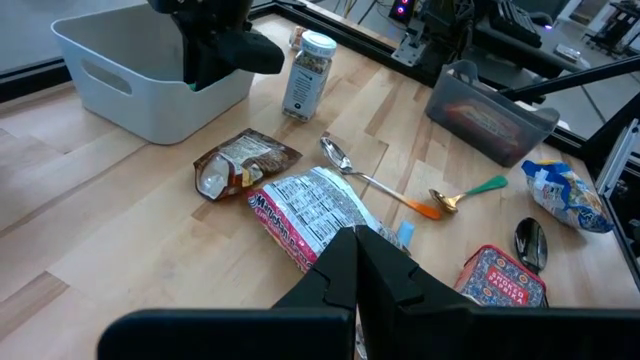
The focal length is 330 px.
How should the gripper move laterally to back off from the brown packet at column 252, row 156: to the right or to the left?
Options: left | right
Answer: right
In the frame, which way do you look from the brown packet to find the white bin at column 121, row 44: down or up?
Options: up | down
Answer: up
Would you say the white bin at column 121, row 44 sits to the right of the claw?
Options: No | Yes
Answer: No
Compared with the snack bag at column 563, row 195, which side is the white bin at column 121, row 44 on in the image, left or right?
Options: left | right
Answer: left
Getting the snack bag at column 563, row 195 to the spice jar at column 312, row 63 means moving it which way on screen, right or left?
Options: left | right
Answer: left
